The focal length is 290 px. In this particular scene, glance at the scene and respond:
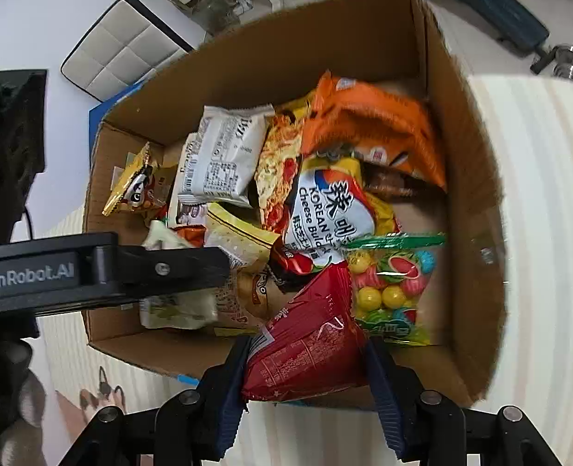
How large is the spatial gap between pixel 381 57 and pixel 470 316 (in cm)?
20.2

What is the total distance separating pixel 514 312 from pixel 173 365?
0.25 meters

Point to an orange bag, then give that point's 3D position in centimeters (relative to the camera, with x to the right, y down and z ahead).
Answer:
[376, 126], at (5.2, -6.4, 15.6)

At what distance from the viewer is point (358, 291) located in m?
0.18

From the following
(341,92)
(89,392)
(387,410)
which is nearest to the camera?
(387,410)

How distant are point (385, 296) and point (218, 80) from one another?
0.741 feet

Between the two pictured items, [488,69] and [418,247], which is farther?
[488,69]

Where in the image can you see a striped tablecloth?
[557,232]

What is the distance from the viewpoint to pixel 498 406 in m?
0.15

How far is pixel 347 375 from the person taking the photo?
90mm

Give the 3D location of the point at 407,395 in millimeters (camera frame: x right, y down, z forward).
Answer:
(34, 46, 67)

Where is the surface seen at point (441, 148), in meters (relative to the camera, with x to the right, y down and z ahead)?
(0.097, -0.057, 0.160)

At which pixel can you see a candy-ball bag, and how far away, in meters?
(390, 288), 0.168 meters

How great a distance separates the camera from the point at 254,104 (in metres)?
0.27

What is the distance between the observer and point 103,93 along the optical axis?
0.77m

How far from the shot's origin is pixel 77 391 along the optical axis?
16.80 inches

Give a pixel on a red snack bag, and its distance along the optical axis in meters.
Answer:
(311, 334), 0.089 meters

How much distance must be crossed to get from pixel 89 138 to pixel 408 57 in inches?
38.47

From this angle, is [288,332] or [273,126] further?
[273,126]

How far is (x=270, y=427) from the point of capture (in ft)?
0.76

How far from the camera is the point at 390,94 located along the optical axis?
152mm

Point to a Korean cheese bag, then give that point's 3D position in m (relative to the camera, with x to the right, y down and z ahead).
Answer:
(334,218), at (0.031, -0.009, 0.186)
